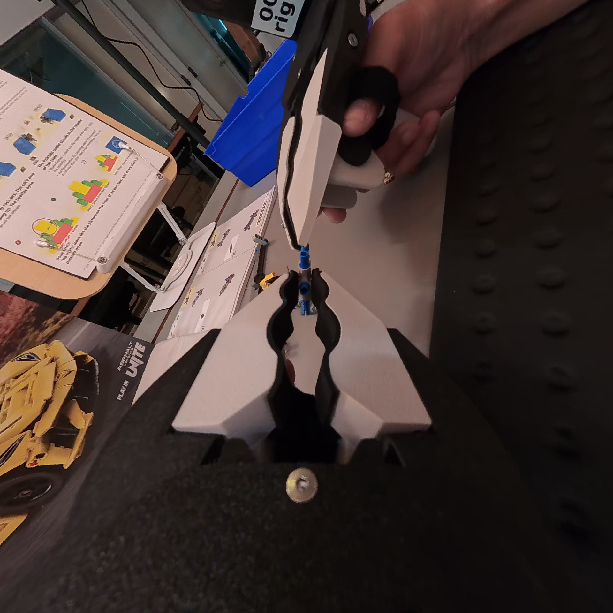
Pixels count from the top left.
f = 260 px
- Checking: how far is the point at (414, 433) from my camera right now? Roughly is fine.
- 0.06 meters
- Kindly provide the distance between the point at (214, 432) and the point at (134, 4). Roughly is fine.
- 6.07 meters
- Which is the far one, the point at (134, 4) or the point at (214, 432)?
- the point at (134, 4)
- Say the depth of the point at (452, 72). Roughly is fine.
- 0.19 meters
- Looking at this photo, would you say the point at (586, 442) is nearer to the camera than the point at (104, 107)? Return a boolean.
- true
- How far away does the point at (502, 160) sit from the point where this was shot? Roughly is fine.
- 0.15 meters
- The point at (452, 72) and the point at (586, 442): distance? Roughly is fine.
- 0.24 meters
